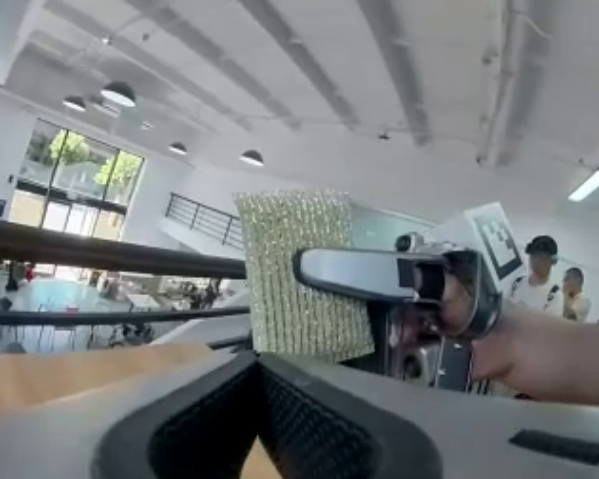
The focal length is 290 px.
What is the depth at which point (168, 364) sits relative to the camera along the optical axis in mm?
721

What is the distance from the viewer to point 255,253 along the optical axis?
192mm

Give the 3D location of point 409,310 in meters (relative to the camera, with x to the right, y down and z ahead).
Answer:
(0.081, 0.053, 0.207)

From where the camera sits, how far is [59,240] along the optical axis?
22.01 inches

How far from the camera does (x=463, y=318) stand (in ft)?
0.673

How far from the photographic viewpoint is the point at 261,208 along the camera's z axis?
0.198m

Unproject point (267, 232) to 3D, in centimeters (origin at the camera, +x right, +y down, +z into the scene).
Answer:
(-2.2, -0.5, 19.7)

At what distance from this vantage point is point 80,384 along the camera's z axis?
495 mm

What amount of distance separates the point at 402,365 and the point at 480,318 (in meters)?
0.069

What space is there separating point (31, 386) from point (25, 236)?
335mm

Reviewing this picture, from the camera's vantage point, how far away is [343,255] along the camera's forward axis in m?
0.192

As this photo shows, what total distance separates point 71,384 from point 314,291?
642 millimetres

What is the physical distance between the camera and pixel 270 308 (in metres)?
0.189

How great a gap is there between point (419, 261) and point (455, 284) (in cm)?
3.9

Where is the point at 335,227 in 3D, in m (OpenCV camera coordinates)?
(0.027, -0.009, 0.217)

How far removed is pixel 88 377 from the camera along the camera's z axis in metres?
0.528

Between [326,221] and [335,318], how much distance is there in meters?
0.071
